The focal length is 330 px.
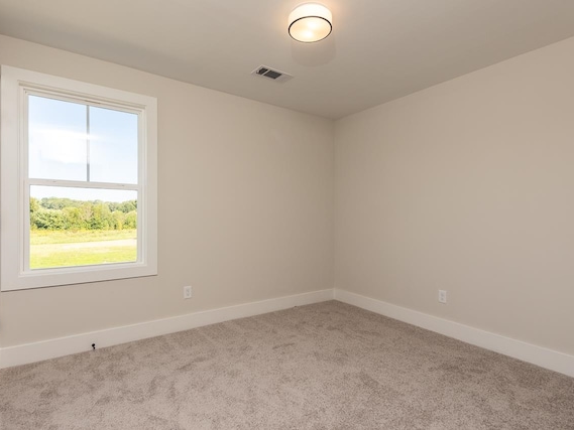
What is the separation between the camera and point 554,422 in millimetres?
1890

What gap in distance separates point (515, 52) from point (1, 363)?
15.5 ft

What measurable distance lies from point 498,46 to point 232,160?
263cm

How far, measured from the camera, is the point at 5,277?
247 centimetres

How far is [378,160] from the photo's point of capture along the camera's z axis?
399cm

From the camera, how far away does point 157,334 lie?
3.14 meters

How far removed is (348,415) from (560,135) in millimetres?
2574

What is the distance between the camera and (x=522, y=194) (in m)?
2.75

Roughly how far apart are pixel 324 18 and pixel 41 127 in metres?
2.42

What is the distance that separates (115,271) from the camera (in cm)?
295

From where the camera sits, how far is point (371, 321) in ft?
11.8

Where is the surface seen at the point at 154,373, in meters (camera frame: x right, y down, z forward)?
(-0.98, 1.17, 2.40)

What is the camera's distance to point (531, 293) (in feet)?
8.83

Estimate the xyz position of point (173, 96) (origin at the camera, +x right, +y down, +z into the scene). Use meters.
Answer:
(-1.15, -1.19, 3.27)

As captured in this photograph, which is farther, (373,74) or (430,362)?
(373,74)

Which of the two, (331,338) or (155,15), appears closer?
(155,15)

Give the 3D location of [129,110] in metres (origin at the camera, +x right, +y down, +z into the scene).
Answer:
(-1.50, -1.00, 3.10)

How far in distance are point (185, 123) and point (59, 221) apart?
57.5 inches

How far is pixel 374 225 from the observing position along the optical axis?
13.2 feet

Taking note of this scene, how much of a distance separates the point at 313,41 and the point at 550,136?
1997mm
